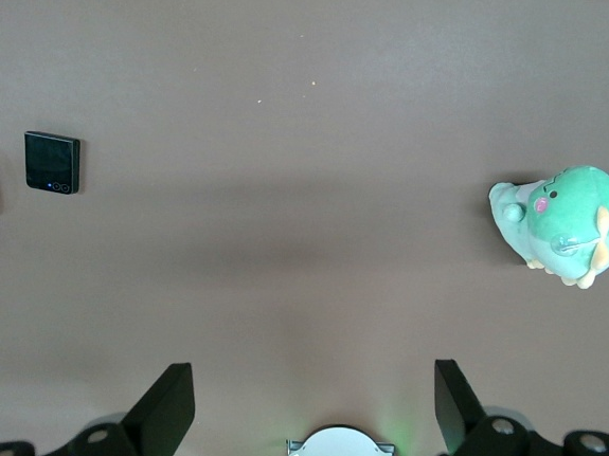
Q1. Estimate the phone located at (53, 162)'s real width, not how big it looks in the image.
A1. roughly 0.081 metres

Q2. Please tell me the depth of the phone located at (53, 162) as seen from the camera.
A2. roughly 0.599 metres

